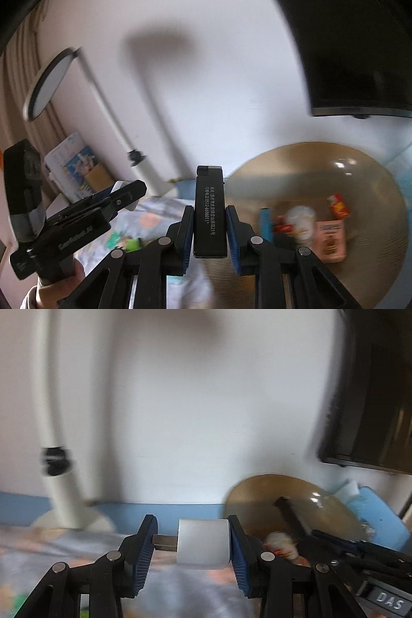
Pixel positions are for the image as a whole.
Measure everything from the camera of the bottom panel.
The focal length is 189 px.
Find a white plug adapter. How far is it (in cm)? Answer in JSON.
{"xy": [203, 544], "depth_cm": 9.6}
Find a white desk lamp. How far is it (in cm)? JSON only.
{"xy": [63, 487], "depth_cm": 19.5}
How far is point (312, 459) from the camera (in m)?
0.32
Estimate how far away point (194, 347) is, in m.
0.21
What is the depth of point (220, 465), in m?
0.30
